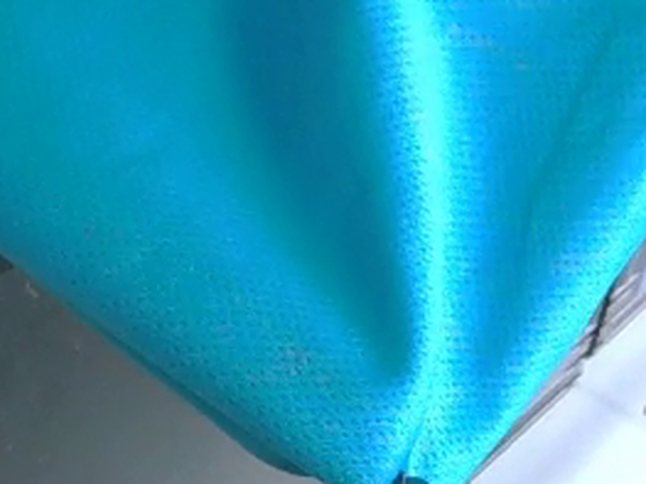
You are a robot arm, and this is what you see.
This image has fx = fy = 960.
depth separation pixel (352, 67) to pixel (138, 455) - 0.31 m
distance pixel (138, 455) to pixel (480, 84) - 0.35 m
pixel (477, 389) depth - 0.14 m
